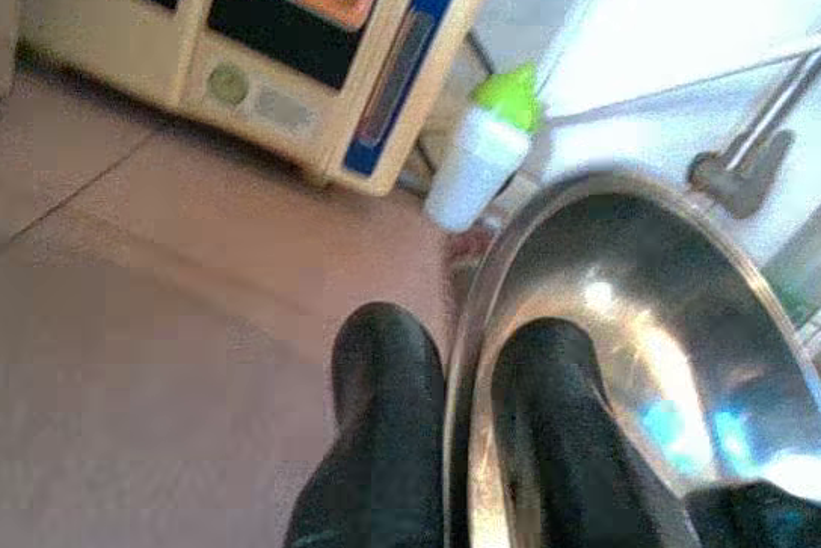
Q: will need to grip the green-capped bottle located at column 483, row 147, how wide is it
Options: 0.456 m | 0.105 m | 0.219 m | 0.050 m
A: 0.050 m
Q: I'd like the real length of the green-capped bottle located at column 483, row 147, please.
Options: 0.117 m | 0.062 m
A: 0.117 m
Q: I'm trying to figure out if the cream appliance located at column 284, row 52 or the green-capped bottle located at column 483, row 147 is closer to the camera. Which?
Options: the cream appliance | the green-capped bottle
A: the cream appliance
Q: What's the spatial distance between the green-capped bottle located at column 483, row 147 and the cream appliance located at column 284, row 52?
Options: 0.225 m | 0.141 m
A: 0.141 m
